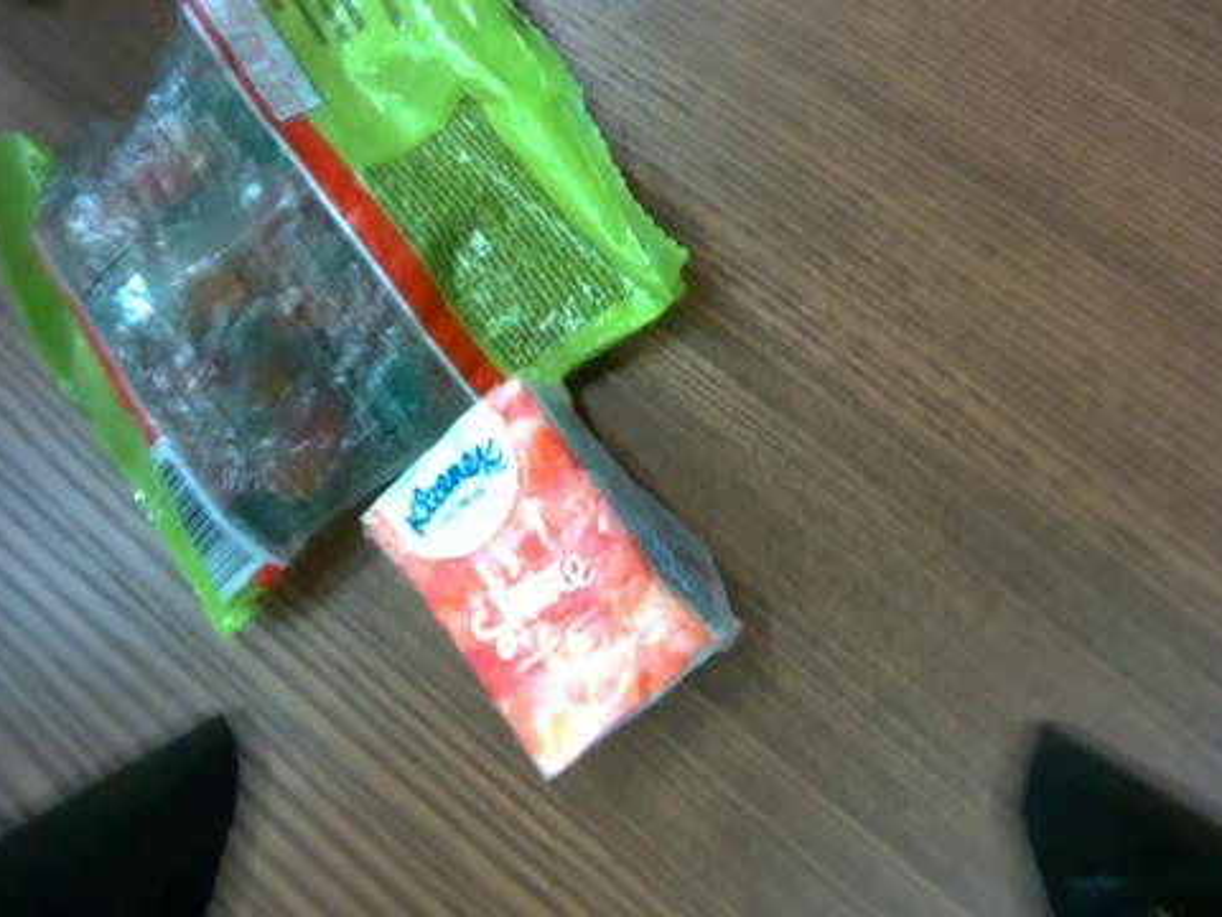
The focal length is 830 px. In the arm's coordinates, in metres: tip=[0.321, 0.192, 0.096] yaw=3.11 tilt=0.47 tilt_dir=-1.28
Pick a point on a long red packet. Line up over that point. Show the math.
Long red packet: pixel (568, 584)
Going straight down, the gripper lands at: (690, 633)
Error right in the picture ~ -0.026 m
Error up in the picture ~ 0.009 m
Picture right, in the arm's axes = (cos(yaw), sin(yaw)) = (cos(3.11), sin(3.11)) = (-1.000, 0.032)
Picture up, in the arm's axes = (-sin(yaw), cos(yaw)) = (-0.032, -1.000)
Move = error right * picture right + error up * picture up = -0.026 * (-1.000, 0.032) + 0.009 * (-0.032, -1.000) = (0.026, -0.010) m
Goal = tip + move = (0.321, 0.192) + (0.026, -0.010) = (0.347, 0.182) m
Distance to move = sqrt(0.026**2 + (-0.010)**2) = 0.028 m
Lined up before the move (within 0.02 m)? 0.028 >= 0.02, so no
